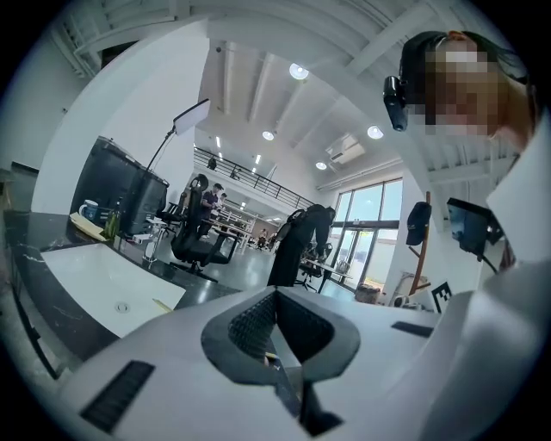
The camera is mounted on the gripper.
Need depth of the point at (352, 233) from the camera. In cm, please. Tell me briefly.
=> Maybe 489 centimeters.
How far off is the point at (311, 120) from whoever took this picture? In cm, please. Tell me briefly.
=> Close to 452 centimeters.
Between the point at (206, 250) and the point at (360, 236), how far is it? In cm, please. Tell me briefly.
=> The distance is about 520 centimeters.
The point at (206, 250) is how far from the camera? In cm, please. Tell me briefly.
=> 128 centimeters from the camera.
Distance from the point at (358, 246) to the point at (161, 286)? In cm, please. Tell me briefly.
=> About 549 centimeters.
In this image, is the point at (360, 236) over 900 centimeters away from the camera? Write 1 for yes and 0 for no.
=> 0
